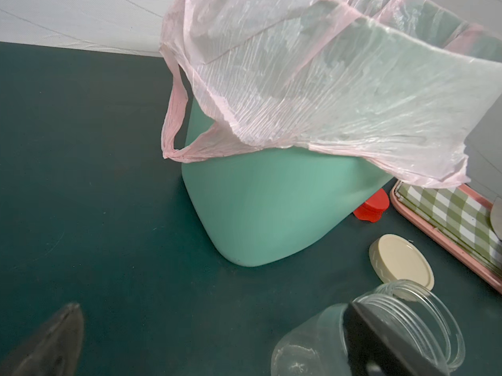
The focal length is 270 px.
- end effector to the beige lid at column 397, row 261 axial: 21 cm
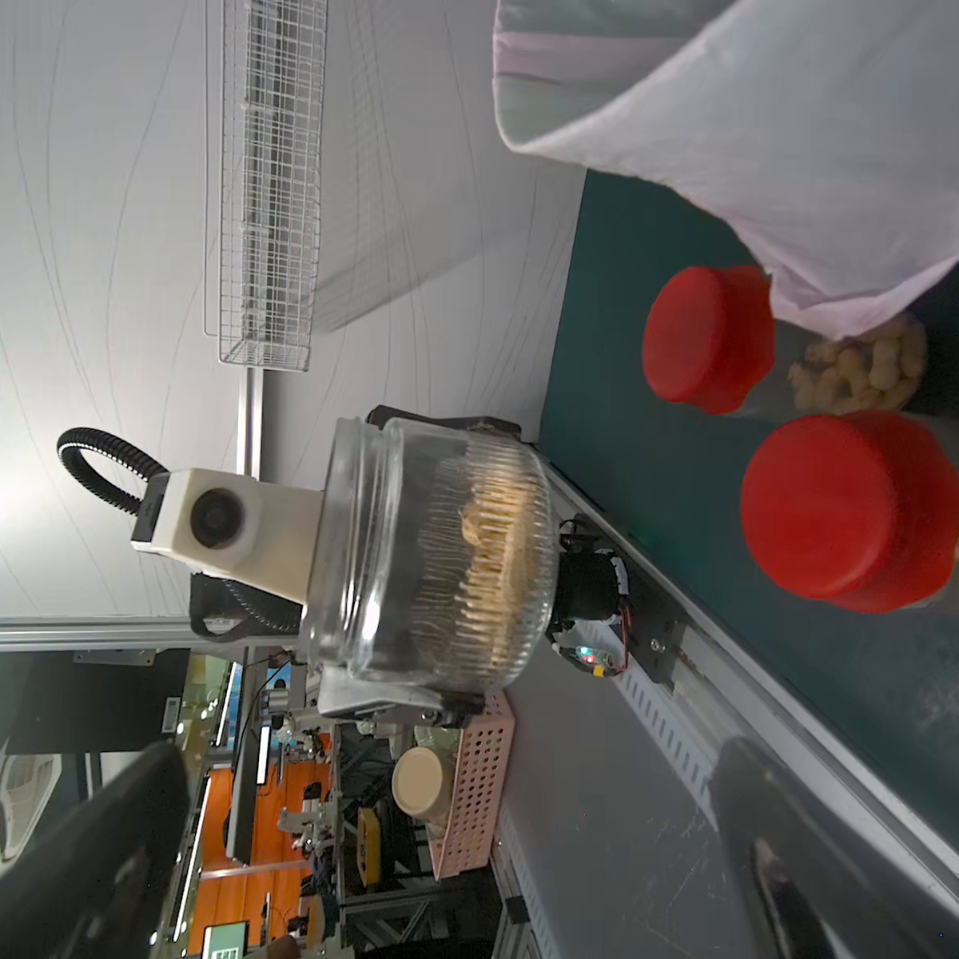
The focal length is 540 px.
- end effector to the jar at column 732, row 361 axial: 19 cm
